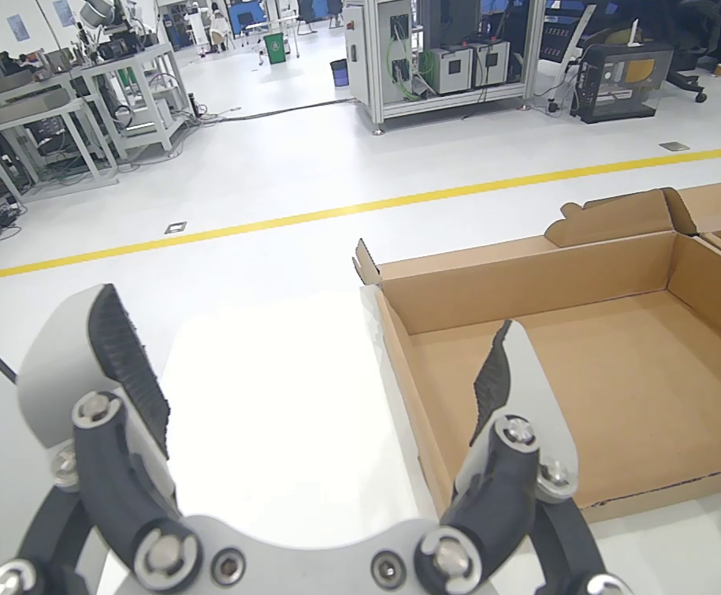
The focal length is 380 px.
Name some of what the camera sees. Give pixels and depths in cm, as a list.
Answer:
- box [605, 390]: 34.4 cm

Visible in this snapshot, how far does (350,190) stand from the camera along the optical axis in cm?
226.7

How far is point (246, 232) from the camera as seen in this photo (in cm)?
201.1

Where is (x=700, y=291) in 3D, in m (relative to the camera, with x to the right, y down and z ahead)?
(0.334, -0.006, 0.396)

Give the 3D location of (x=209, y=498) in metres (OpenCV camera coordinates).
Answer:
(-0.123, 0.166, 0.290)

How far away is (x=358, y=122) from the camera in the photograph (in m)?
3.210

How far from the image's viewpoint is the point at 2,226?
7.989ft

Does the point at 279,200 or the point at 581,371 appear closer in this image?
the point at 581,371

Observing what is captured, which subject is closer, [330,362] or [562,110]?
[330,362]

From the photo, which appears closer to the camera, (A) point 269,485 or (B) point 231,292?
(A) point 269,485

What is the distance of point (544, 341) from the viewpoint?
39.2 cm

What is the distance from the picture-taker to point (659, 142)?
2.375 m

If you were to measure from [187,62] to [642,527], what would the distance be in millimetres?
8375

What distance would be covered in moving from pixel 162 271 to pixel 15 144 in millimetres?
2662

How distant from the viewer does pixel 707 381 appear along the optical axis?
1.121ft

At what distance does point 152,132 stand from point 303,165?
170.5 centimetres

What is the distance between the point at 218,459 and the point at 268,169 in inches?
103.52

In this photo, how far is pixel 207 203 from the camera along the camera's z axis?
7.693 ft
